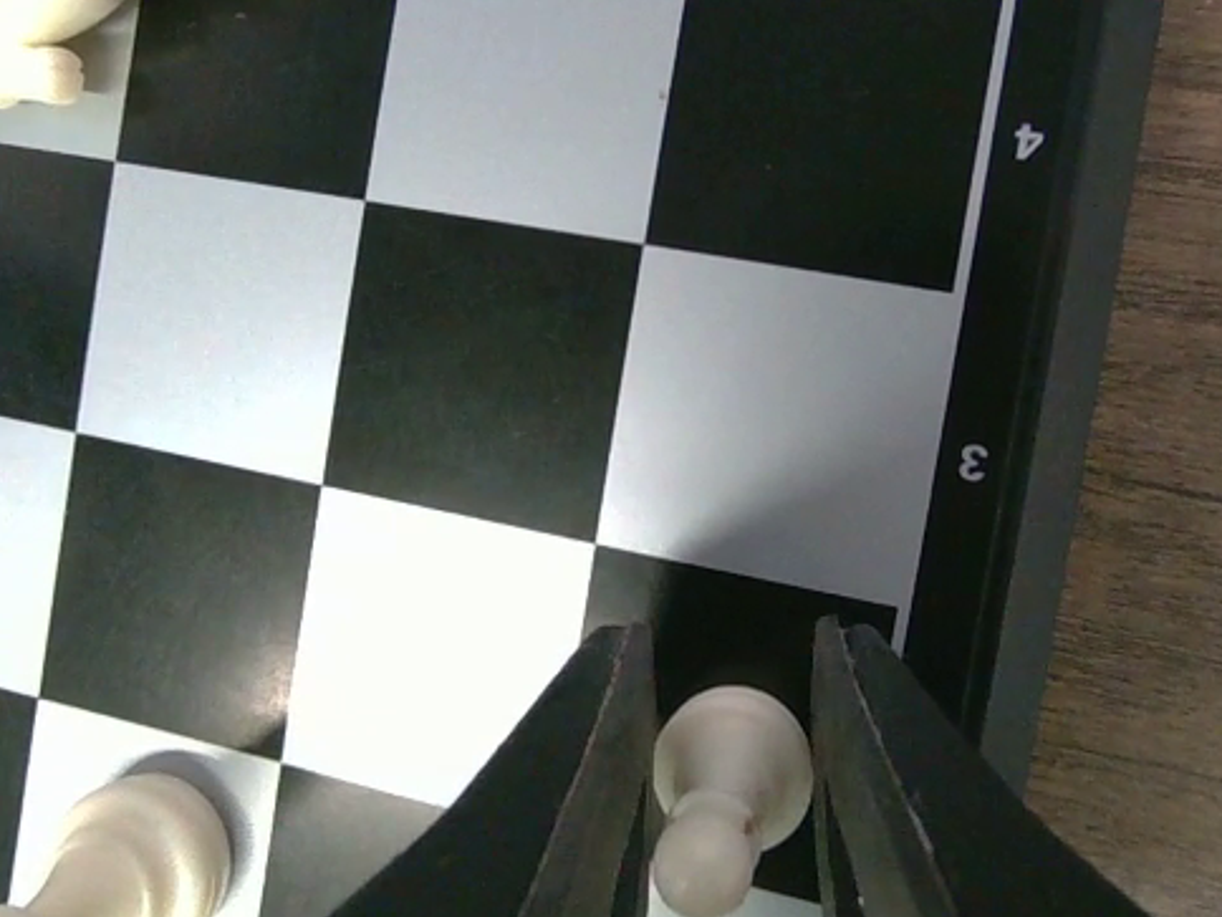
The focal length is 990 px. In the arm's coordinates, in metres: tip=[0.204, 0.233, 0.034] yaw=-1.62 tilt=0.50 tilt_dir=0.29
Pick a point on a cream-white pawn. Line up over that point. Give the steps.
Cream-white pawn: pixel (723, 786)
Going straight down, the gripper lands at: (733, 682)
Gap right in the picture ~ 0.000 m
Gap up in the picture ~ -0.007 m
Picture right, in the arm's axes = (cos(yaw), sin(yaw)) = (cos(-1.62), sin(-1.62)) = (-0.049, -0.999)
Picture up, in the arm's axes = (-sin(yaw), cos(yaw)) = (0.999, -0.049)
Move = gap right * picture right + gap up * picture up = 0.000 * (-0.049, -0.999) + (-0.007) * (0.999, -0.049) = (-0.007, 0.000) m
New position = tip + move = (0.204, 0.233) + (-0.007, 0.000) = (0.197, 0.233) m
Distance to move = sqrt((-0.007)**2 + 0.000**2) = 0.007 m
Lined up before the move (within 0.02 m)? 0.007 < 0.02, so yes
